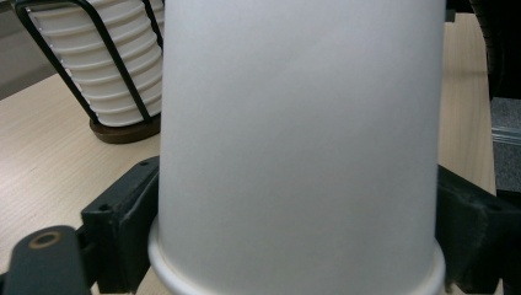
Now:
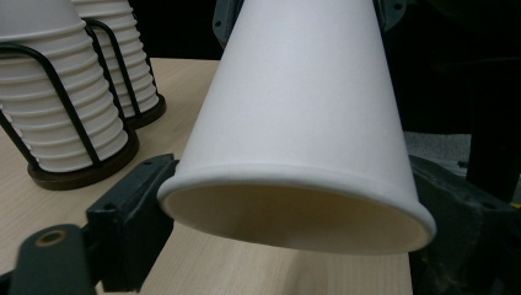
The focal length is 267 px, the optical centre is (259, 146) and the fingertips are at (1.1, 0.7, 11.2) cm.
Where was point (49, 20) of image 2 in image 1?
out of view
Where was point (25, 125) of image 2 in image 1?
[81, 79]
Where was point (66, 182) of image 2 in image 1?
[121, 136]
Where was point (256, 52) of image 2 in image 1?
out of view
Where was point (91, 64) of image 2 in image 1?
[137, 14]
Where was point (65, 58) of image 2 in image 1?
[112, 6]
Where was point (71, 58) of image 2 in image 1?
[118, 6]
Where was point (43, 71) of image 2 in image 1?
[91, 21]
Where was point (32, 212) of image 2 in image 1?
[92, 163]
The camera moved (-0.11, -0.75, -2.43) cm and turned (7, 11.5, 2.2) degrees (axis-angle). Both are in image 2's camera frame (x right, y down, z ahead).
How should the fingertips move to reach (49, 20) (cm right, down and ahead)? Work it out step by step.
Match in image 1: out of view, so can't triangulate
Depth: about 20.1 cm
Right of the camera = (x - centre x) * depth / focal length = (49 - 259) * 20.1 / 267 = -15.8 cm
Down from the camera = (y - centre y) * depth / focal length = (20 - 146) * 20.1 / 267 = -9.5 cm
Offset = (right, down, depth) - fingertips = (-15.8, -9.5, 20.1) - (1.1, 0.7, 11.2) = (-16.9, -10.2, 8.9) cm
Between the fingers? no
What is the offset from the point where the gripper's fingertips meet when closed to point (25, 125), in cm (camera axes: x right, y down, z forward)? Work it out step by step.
Match in image 1: (81, 79)
Lens distortion: small
With the camera's turn undone = (81, 79) rotated by (-7, -11.5, -2.2) degrees = (-6, 113)
Shift in x = -6 - 25 = -31 px
Pixels from centre = -6 - 259 = -265 px
Depth = (focal length * move right - pixels from centre * move ahead) / shift = (267 * (-0.11) - (-265) * (-2.43)) / (-31) = (-29.37 - 643.95) / (-31) = -673.32 / (-31) = 21.7 cm
Right of the camera: about -19.3 cm
Down from the camera: about -1.7 cm
Offset = (right, down, depth) - fingertips = (-19.3, -1.7, 21.7) - (1.1, 0.7, 11.2) = (-20.4, -2.4, 10.5) cm
Between the fingers? no
